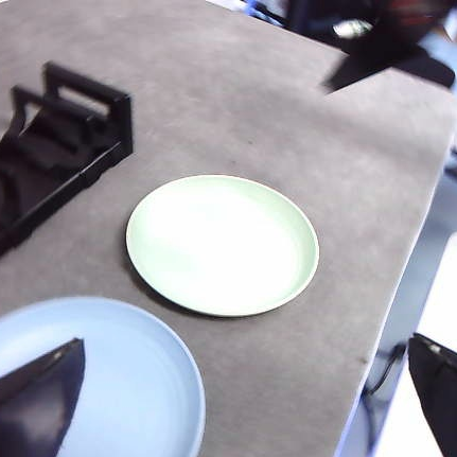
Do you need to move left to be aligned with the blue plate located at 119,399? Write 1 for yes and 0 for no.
1
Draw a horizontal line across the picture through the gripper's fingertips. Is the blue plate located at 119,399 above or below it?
below
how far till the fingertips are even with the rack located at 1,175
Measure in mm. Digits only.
332
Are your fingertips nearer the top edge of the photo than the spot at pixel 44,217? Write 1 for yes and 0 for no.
0
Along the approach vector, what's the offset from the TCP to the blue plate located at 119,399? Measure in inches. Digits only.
8.2
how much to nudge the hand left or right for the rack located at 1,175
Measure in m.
left 0.229
